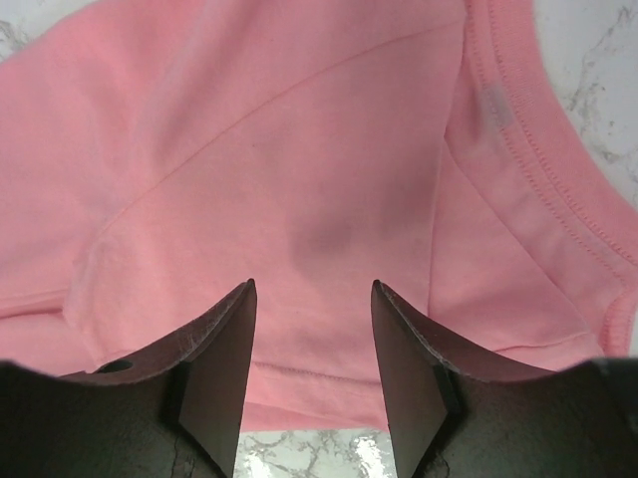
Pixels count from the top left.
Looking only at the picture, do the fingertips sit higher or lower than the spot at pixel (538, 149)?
lower
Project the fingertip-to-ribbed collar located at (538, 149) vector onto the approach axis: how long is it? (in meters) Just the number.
0.044
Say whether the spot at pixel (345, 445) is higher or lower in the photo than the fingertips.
lower
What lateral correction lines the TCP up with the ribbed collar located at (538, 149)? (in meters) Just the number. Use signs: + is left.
-0.090
